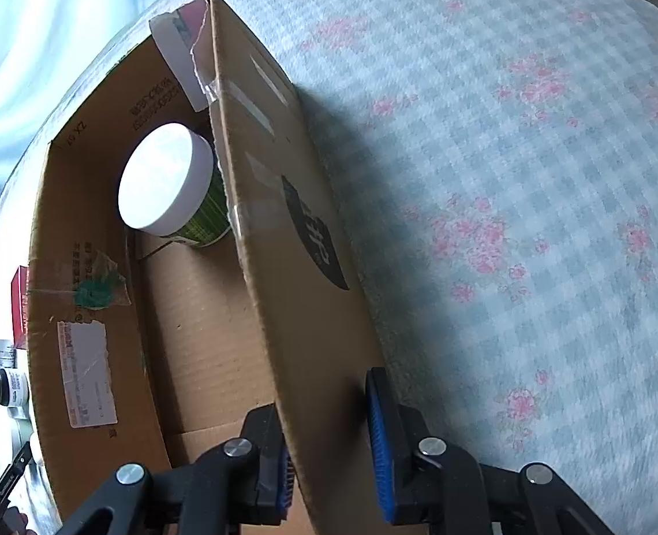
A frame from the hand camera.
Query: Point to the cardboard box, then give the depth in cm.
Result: <284, 265>, 11 centimeters
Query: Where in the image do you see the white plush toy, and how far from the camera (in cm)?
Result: No white plush toy in view, so I can't say.
